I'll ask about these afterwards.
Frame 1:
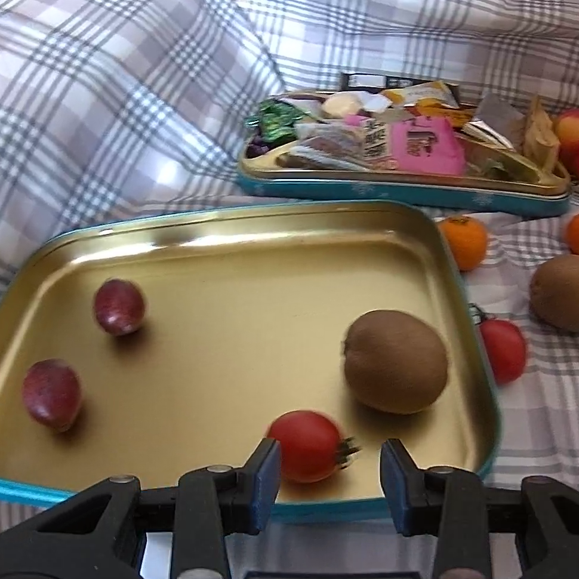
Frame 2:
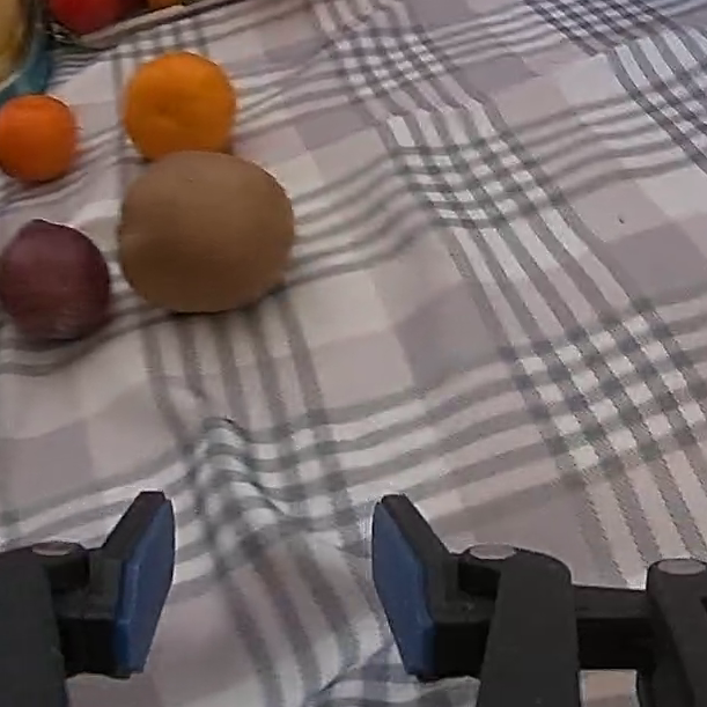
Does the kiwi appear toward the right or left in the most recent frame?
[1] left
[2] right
1
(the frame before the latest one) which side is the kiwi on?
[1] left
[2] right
2
